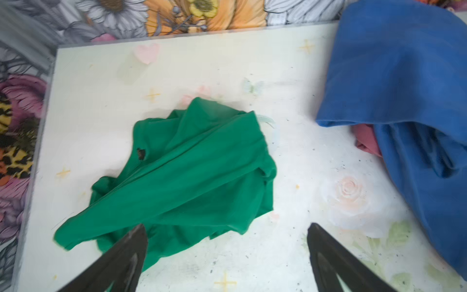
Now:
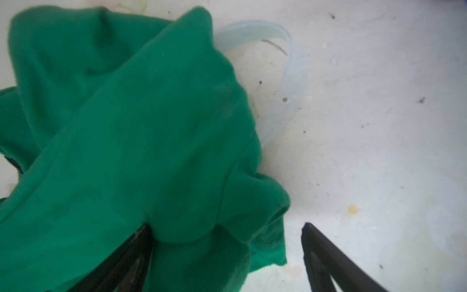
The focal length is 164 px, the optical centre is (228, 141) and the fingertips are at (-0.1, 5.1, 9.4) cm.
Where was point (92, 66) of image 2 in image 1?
[210, 118]
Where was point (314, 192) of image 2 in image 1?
[283, 178]
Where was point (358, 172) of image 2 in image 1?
[298, 173]
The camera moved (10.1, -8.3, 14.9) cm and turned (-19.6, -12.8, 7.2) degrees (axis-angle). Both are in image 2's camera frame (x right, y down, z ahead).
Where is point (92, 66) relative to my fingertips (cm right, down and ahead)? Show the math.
Match in image 1: (210, 118)
Lens distortion: small
Corrected for the turn = (210, 118) rotated by (19.6, 12.8, -7.2) degrees = (240, 56)
Shift in x = 240 - 92 = 148 px
Pixels from centre = 240 - 228 = 12 px
Depth = (focal length · move right - pixels from centre · move ahead) / shift = (164 · 10.1 - 12 · 14.9) / 148 = (1656.4 - 178.8) / 148 = 1477.6 / 148 = 10.0 cm
Right of the camera ≈ -8.3 cm
Down from the camera ≈ -4.3 cm
Offset = (right, down, depth) - fingertips = (-8.3, -4.3, 10.0) - (-0.1, 5.1, 9.4) = (-8.2, -9.4, 0.6) cm
Between the fingers? no
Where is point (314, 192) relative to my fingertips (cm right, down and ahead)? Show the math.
Match in image 1: (283, 178)
Lens distortion: small
Corrected for the turn = (283, 178) rotated by (19.6, 12.8, -7.2) degrees = (328, 112)
Shift in y = 112 - 192 = -80 px
Pixels from centre = 112 - 141 = -29 px
Depth = (focal length · move down - pixels from centre · move ahead) / shift = (164 · (-8.3) - (-29) · 14.9) / (-80) = (-1361.2 - (-432.1)) / (-80) = -929.1 / (-80) = 11.6 cm
Right of the camera ≈ 6.1 cm
Down from the camera ≈ 3.4 cm
Offset = (right, down, depth) - fingertips = (6.1, 3.4, 11.6) - (-0.1, 5.1, 9.4) = (6.2, -1.7, 2.2) cm
Between the fingers? no
